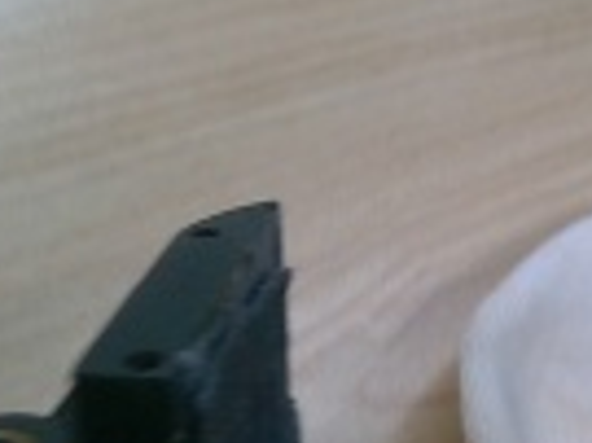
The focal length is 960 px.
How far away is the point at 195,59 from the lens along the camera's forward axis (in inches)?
6.69

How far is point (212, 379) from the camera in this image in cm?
7.2

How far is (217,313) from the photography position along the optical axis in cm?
7.7

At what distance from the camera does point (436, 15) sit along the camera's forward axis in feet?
0.636

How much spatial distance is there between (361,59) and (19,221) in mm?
71

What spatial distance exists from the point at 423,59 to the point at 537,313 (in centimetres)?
5.9

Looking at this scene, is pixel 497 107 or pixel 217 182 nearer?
pixel 217 182

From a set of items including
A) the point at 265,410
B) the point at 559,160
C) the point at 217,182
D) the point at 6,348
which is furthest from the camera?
the point at 559,160

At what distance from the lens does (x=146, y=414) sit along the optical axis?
69mm

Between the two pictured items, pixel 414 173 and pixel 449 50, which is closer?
pixel 414 173

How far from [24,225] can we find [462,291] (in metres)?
0.066

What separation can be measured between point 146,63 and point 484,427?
3.31 inches

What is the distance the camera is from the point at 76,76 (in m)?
0.161

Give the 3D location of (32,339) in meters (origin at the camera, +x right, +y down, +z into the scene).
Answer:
(-0.034, 0.016, 0.131)

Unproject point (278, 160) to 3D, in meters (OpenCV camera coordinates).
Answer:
(-0.002, -0.010, 0.160)

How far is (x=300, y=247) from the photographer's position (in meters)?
0.150

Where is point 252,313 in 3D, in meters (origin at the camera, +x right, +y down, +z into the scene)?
(-0.003, 0.008, 0.082)

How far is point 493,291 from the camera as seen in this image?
0.150m

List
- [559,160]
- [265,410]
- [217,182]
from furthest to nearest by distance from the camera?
1. [559,160]
2. [217,182]
3. [265,410]

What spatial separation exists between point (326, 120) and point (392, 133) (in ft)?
0.039

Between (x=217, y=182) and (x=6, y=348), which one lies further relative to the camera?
(x=217, y=182)

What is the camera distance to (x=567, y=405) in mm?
143
